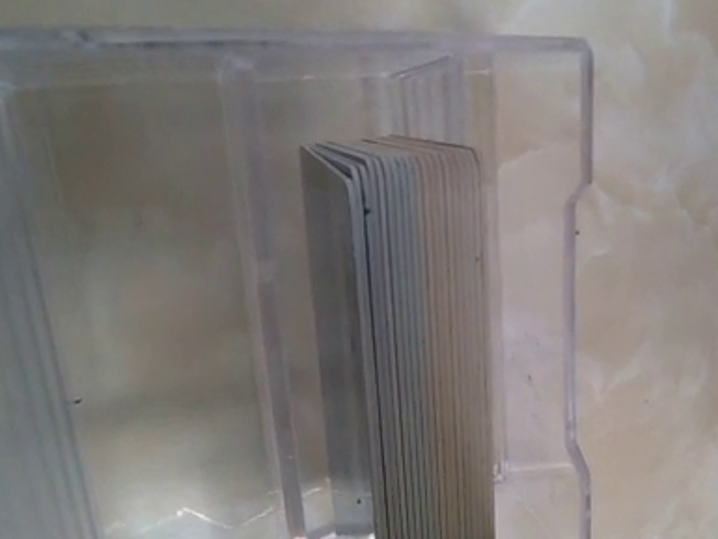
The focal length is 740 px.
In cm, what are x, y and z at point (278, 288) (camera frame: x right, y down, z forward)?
(-1.5, 0.4, 14.7)

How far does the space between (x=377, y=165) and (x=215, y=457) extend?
0.091 meters

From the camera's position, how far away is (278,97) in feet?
0.462

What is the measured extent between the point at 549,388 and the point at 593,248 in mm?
40

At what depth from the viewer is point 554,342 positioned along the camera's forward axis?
0.191m

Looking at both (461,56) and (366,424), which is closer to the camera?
(366,424)

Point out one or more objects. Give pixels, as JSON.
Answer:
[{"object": "clear case", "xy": [122, 329]}]

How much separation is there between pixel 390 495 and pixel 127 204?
0.243 feet

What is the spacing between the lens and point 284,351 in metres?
0.150

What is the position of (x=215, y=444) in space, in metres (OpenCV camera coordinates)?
(-0.028, 0.034, 0.145)

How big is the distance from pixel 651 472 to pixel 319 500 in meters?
0.122

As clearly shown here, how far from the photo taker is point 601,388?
0.670 feet

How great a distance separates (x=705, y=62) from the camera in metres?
0.207

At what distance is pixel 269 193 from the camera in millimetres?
143

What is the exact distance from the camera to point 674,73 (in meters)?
0.200

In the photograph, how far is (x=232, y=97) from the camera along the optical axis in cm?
13.6

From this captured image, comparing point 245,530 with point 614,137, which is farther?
point 614,137

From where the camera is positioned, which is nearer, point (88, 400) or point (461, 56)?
point (88, 400)
